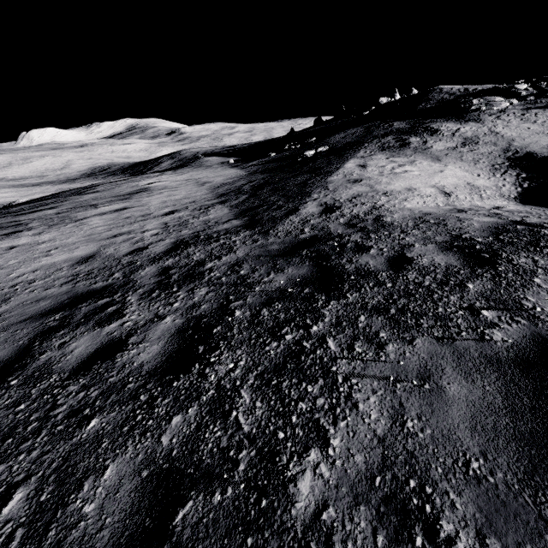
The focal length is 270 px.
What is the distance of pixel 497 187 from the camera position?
9.97 metres

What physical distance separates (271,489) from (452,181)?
11.4 metres

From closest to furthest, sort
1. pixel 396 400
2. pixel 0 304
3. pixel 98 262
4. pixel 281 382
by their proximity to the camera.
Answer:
pixel 396 400
pixel 281 382
pixel 0 304
pixel 98 262

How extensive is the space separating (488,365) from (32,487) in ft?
11.3

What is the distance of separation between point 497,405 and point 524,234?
3988mm

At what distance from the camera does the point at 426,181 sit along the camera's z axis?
31.9 ft

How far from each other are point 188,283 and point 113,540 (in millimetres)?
3368

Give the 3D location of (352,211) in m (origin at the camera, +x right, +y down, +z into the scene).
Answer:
(2.07, -1.66, 7.24)

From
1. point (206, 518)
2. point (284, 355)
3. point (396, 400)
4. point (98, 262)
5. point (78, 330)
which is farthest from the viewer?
point (98, 262)

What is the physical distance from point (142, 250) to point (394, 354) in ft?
20.1

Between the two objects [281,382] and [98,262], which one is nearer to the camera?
[281,382]

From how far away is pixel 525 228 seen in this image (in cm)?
473

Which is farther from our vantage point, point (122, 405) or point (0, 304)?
point (0, 304)

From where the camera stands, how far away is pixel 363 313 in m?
3.08

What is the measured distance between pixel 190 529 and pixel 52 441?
4.76ft

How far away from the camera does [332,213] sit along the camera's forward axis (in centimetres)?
721

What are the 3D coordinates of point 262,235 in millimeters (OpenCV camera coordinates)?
(-276, -931, 6547)

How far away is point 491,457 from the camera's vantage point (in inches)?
63.0

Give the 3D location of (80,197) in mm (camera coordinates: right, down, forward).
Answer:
(-10257, -4071, 14555)

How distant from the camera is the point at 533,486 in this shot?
1.45m

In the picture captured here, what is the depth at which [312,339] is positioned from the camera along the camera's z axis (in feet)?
9.22

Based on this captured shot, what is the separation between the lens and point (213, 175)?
20078 mm

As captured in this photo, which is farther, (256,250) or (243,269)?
(256,250)
